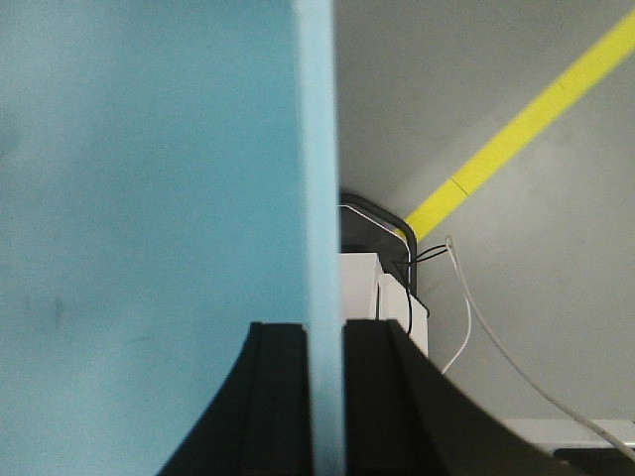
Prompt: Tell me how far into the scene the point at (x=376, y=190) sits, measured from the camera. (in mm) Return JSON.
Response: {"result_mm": 1014}

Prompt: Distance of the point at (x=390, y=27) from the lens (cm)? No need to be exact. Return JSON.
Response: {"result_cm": 103}

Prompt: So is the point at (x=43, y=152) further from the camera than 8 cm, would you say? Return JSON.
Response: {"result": true}

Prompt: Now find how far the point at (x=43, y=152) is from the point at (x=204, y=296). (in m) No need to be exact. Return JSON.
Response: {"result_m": 0.09}

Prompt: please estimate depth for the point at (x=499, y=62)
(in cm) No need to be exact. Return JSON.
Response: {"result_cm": 98}

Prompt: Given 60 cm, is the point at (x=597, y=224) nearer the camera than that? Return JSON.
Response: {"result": false}

